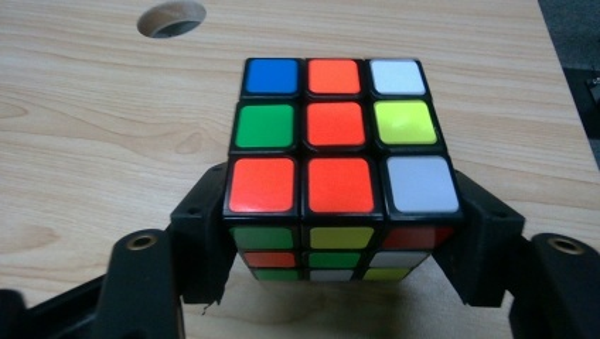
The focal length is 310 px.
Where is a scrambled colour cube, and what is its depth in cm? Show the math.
Position in the image: (338, 163)
Edges: (228, 169), (453, 169)
Apparent size = 453 - 228 = 225 px
True size ≈ 5.1 cm
Depth = focal length × true size / apparent size = 310 × 5.1 / 225 = 7.0 cm
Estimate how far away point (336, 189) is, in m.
0.066
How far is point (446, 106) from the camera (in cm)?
16.0
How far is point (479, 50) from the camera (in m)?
0.183
